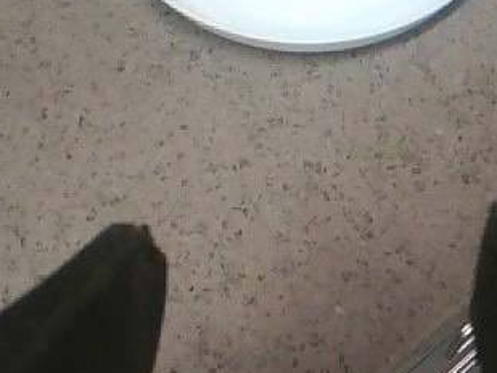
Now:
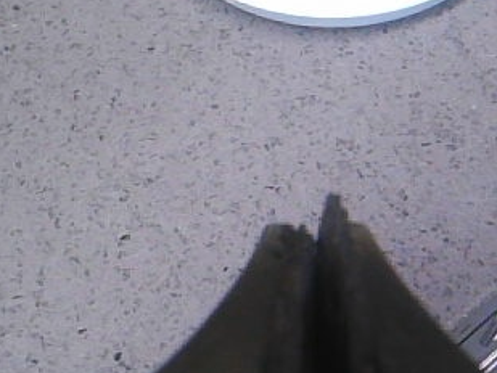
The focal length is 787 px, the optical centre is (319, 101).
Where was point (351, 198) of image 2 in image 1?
[317, 220]
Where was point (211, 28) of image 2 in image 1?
[181, 49]
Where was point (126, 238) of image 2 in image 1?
hidden
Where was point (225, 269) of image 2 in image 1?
[192, 289]
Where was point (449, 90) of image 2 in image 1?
[415, 115]
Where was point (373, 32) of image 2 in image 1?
[342, 57]
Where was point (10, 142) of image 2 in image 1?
out of view
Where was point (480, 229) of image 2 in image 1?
[442, 252]
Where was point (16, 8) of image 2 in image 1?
out of view
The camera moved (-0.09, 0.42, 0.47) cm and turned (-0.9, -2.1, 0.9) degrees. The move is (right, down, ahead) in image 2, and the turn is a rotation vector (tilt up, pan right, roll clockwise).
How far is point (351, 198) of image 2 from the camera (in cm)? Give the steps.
Same point in image 1: (317, 220)
Lens distortion: small
With the camera's turn undone = (317, 220) rotated by (0.9, 2.1, -0.9) degrees = (348, 207)
Shift in y = 207 - 198 = 9 px, too small to triangulate
Estimated depth ~ 29.3 cm
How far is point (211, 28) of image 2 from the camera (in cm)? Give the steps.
Same point in image 1: (181, 49)
Lens distortion: small
With the camera's turn undone = (181, 49) rotated by (0.9, 2.1, -0.9) degrees = (210, 39)
Shift in y = 39 - 28 = 11 px
Pixels from centre = 39 - 101 = -62 px
Depth = (focal length * move down - pixels from centre * move ahead) / shift = (787 * 0.42 - (-62) * 0.47) / 11 = (330.54 - (-29.14)) / 11 = 359.68 / 11 = 32.7 cm
